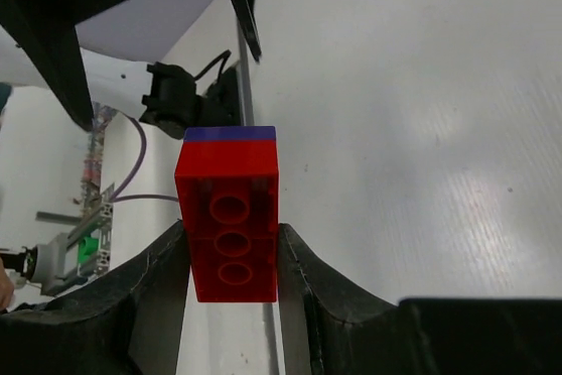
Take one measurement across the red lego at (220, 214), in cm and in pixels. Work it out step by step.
Real size ~ 3.1 cm
Opposite edges: (182, 214), (277, 214)
Apparent size = 277 - 182 = 95 px
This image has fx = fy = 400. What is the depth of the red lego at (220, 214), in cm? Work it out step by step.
Distance = focal length * real size / apparent size = 400 * 3.1 / 95 = 13.1 cm
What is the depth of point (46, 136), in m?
2.38
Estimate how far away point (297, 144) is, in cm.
50.3
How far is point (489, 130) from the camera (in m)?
0.32
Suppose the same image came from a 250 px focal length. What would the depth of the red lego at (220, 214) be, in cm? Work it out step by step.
Distance = focal length * real size / apparent size = 250 * 3.1 / 95 = 8.2 cm
